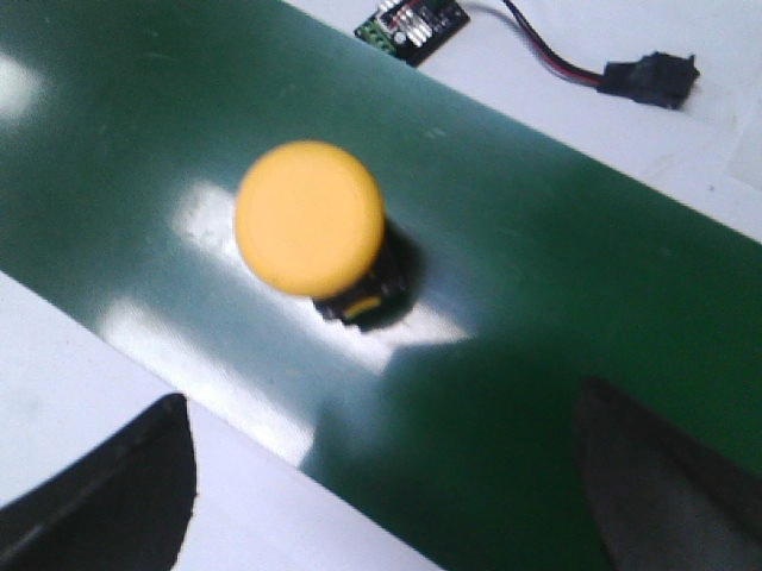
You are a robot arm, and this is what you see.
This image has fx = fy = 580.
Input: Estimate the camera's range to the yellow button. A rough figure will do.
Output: 14 cm
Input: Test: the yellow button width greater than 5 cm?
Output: no
